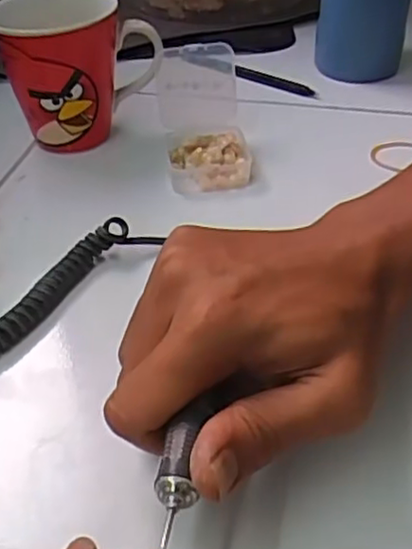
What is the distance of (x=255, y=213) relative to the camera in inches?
16.84

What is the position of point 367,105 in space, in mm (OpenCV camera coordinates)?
(125, -132, 513)

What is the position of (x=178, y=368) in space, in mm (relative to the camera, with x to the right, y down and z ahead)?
(-10, 34, 239)

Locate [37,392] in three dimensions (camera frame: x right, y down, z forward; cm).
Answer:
(-8.1, 5.6, 31.4)

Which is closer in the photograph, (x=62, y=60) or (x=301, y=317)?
(x=301, y=317)

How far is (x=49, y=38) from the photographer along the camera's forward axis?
0.402m

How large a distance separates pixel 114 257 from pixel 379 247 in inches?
6.33

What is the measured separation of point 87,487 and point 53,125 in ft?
0.881

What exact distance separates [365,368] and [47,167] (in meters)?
0.298

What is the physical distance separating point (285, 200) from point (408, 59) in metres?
0.239

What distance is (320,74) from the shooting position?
550 mm

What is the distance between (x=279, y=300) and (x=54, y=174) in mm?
264

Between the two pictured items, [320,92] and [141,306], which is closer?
[141,306]

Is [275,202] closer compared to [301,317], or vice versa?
[301,317]

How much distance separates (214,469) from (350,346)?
2.77 inches

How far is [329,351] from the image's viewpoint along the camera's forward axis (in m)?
0.247

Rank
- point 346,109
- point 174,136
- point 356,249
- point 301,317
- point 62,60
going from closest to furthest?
point 301,317 → point 356,249 → point 62,60 → point 174,136 → point 346,109

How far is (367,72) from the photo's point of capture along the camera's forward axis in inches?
21.78

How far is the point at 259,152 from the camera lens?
464mm

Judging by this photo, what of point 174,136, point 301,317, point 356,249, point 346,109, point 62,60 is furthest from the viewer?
point 346,109

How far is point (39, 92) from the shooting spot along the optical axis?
43.1cm

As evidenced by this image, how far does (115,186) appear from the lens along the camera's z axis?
18.14 inches

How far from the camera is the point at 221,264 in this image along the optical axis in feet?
0.857
